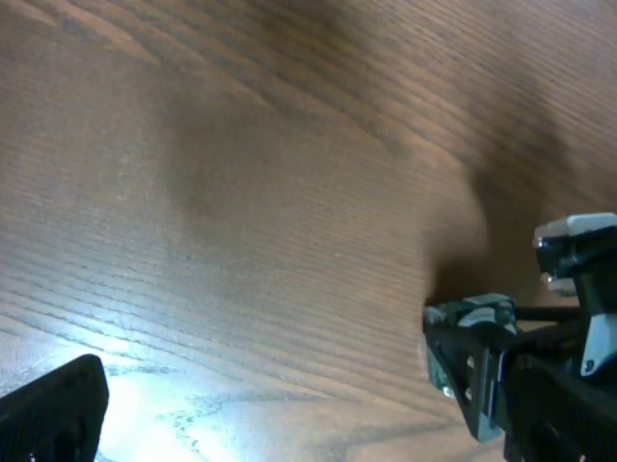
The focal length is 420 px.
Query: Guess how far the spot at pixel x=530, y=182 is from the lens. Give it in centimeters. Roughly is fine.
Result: 34 cm
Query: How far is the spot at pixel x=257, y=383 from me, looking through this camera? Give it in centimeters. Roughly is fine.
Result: 28 cm
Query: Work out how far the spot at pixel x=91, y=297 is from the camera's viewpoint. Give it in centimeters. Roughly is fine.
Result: 24 cm
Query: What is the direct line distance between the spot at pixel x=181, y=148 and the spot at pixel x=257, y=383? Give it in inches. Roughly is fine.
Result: 6 in
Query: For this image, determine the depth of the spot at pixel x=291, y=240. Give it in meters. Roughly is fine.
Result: 0.28 m
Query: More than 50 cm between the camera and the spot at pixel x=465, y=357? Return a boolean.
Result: False
